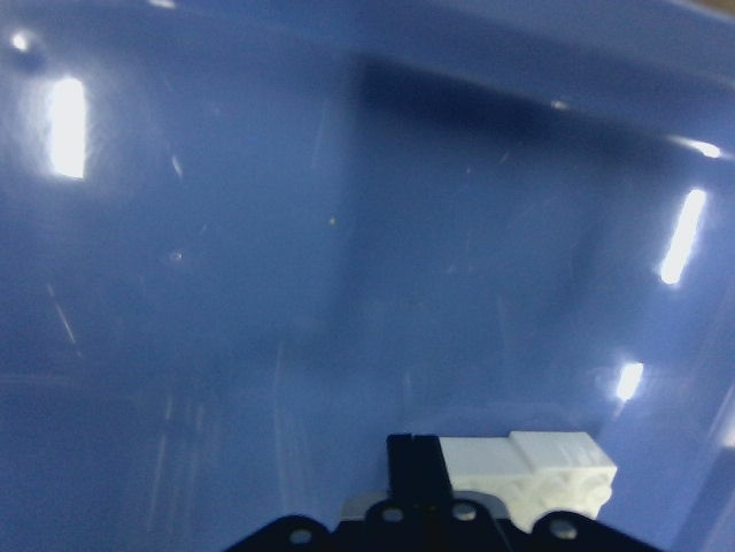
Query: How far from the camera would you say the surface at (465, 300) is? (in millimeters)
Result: 163 mm
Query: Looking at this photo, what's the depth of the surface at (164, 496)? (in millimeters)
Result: 163 mm
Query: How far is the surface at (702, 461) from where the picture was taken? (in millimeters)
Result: 219 mm
